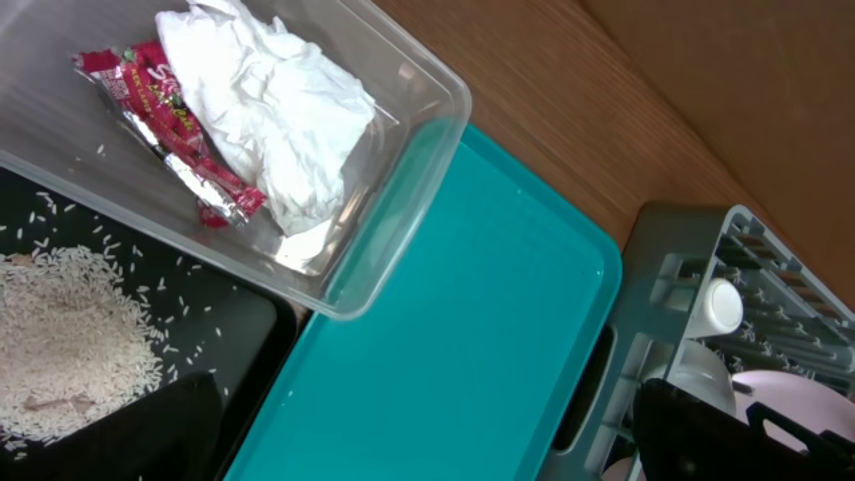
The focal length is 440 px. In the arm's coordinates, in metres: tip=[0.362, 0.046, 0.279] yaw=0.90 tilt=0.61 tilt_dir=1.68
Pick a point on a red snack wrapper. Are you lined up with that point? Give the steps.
Red snack wrapper: pixel (131, 71)
Spot straight below the gripper: (279, 278)
Error right in the picture ≈ -0.087 m
Error up in the picture ≈ 0.132 m
Picture right, in the arm's axes = (cos(yaw), sin(yaw)) = (cos(0.90), sin(0.90)) = (0.622, 0.783)
Picture up, in the arm's axes = (-sin(yaw), cos(yaw)) = (-0.783, 0.622)
Move = error right × picture right + error up × picture up = -0.087 × (0.622, 0.783) + 0.132 × (-0.783, 0.622) = (-0.157, 0.014) m
Target = tip + move = (0.362, 0.046) + (-0.157, 0.014) = (0.205, 0.060) m
Distance to move = √((-0.157)² + 0.014²) = 0.158 m
Lined up (within 0.02 m)? 0.158 ≥ 0.02, so no
